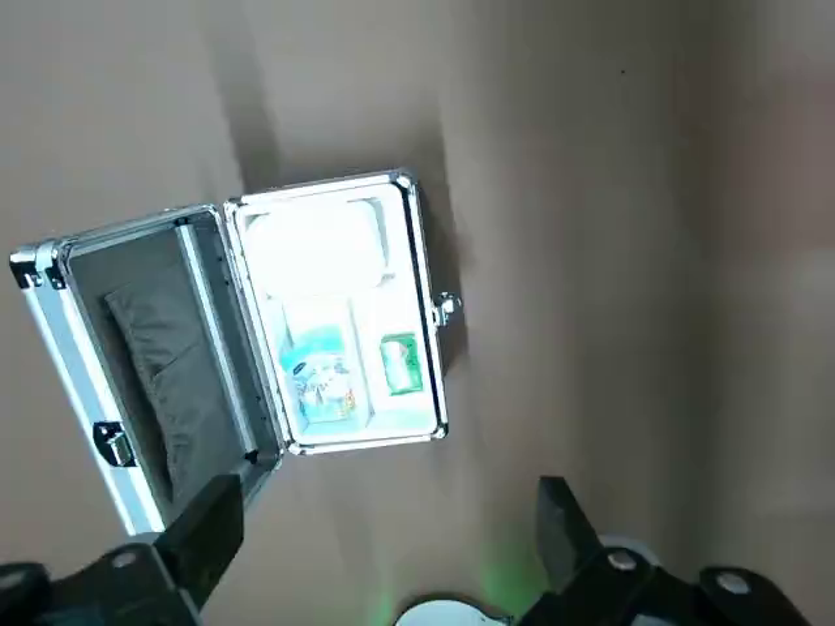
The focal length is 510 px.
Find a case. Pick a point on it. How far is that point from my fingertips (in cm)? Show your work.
Where the fingertips would meet: pixel (393, 484), depth ≈ 15.6 cm
Case: pixel (242, 333), depth ≈ 46.8 cm
Forward = object depth - fingertip depth = 46.8 - 15.6 = 31.2 cm
Right of the fingertips ≈ -15.6 cm
Down from the fingertips ≈ -3.9 cm
Distance = √(forward² + right² + down²) = √(31.2² + (-15.6)² + (-3.9)²) = 35.1 cm
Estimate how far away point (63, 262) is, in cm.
27.9
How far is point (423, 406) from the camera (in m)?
0.50
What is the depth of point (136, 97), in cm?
51.2
